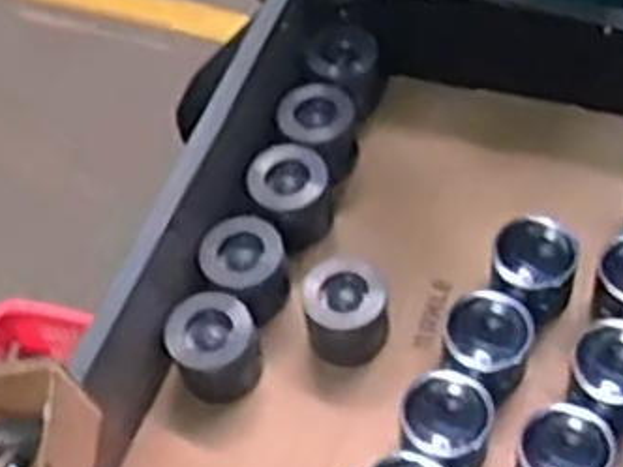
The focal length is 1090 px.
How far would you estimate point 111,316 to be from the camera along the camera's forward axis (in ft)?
3.339

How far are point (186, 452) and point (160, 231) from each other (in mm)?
216

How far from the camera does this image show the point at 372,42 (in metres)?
1.256

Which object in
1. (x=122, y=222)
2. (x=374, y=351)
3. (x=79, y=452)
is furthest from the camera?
(x=122, y=222)

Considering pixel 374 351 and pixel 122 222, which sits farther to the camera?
pixel 122 222

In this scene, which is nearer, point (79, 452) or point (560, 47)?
point (79, 452)

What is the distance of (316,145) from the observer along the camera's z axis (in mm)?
1189

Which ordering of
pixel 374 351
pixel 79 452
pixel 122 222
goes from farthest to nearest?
pixel 122 222, pixel 374 351, pixel 79 452

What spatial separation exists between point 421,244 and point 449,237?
0.102 ft

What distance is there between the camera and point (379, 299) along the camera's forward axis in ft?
3.352

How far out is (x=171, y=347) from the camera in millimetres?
1039

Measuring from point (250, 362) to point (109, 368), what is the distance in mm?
135

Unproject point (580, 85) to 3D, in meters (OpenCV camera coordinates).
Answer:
(0.298, -0.163, 1.214)

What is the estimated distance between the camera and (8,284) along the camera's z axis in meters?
1.778

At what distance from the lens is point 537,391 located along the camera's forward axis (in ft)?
3.499

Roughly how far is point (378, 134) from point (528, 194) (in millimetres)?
195

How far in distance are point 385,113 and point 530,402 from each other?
41.6 cm

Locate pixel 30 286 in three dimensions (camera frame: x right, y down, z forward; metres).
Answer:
(-0.451, 0.086, 1.774)

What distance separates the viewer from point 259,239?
1117 millimetres

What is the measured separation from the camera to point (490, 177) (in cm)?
118.0

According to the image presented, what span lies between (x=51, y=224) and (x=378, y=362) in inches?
32.04

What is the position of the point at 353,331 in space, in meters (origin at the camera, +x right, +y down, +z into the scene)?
(0.040, 0.093, 1.032)
